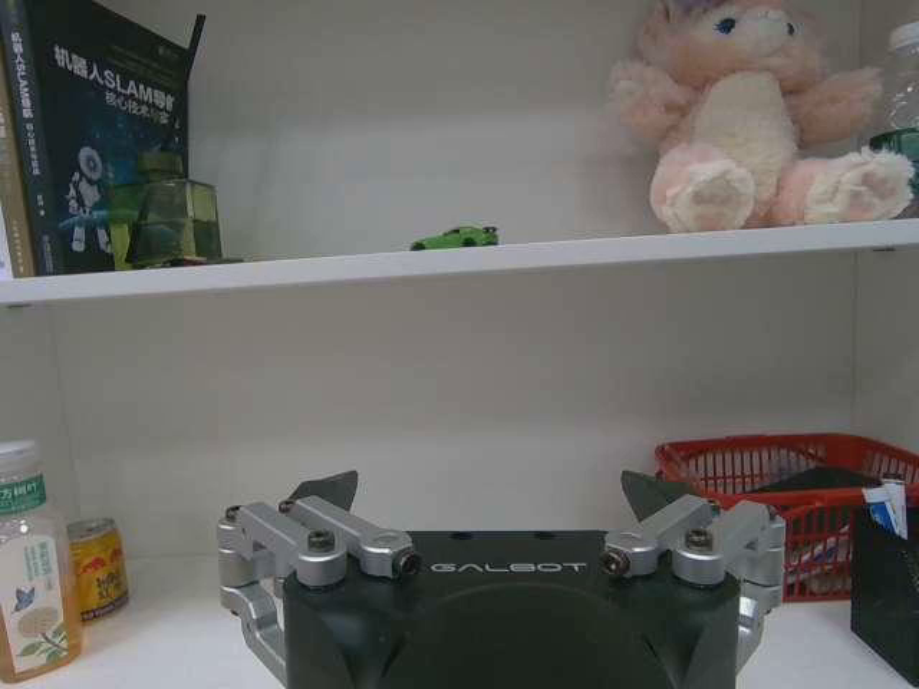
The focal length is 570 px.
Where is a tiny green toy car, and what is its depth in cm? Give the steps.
Location: (453, 236)
Edge pixels: (416, 240), (498, 234)
Span in pixels = sqrt((498 - 416)^2 + (240 - 234)^2) = 82 px
True span: about 7.6 cm
Depth = focal length * true span / span in pixels = 570 * 7.6 / 82 = 52.8 cm
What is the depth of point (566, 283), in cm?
66.0
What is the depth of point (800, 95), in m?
0.538
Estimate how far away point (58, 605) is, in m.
0.500
